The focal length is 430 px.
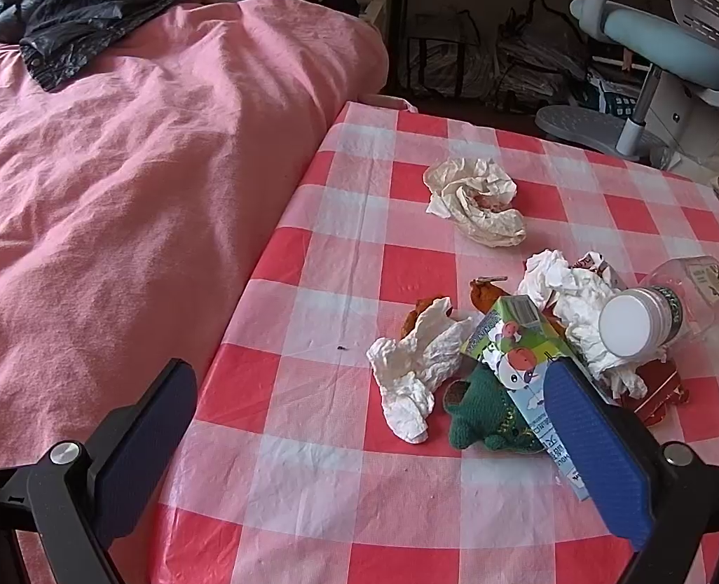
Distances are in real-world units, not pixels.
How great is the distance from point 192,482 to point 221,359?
80 mm

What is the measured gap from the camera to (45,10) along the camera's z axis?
0.477m

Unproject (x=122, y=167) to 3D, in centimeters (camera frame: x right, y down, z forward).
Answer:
(-18.5, -9.2, 29.0)

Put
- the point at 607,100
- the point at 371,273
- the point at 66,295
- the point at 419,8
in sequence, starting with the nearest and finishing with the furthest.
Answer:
the point at 66,295
the point at 371,273
the point at 607,100
the point at 419,8

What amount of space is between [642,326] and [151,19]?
61.0 cm

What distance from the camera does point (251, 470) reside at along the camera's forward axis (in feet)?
0.710

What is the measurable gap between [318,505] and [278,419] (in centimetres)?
5.5

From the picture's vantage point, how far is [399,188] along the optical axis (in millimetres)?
373

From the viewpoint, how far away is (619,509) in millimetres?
67

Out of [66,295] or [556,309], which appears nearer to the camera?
[66,295]

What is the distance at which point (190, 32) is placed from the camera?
44.3 centimetres

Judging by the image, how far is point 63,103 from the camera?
1.110 ft

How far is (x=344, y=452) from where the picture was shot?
22.9 centimetres

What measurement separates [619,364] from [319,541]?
195 millimetres

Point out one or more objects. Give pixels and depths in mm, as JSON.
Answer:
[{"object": "crumpled white tissue", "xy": [573, 297], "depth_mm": 257}, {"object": "pink quilted bed", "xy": [42, 221], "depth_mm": 253}, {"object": "small dark green knitted toy", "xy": [478, 409], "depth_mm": 221}, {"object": "flattened green-and-blue drink carton", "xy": [518, 360], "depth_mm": 219}, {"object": "cream-coloured crumpled paper wad", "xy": [476, 200], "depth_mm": 339}, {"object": "red-and-white checked cloth", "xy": [342, 494], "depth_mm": 213}]

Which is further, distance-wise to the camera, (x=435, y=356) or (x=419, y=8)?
(x=419, y=8)

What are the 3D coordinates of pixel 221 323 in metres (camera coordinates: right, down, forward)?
(-0.090, 0.022, 0.275)

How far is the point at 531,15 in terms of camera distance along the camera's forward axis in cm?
119.8
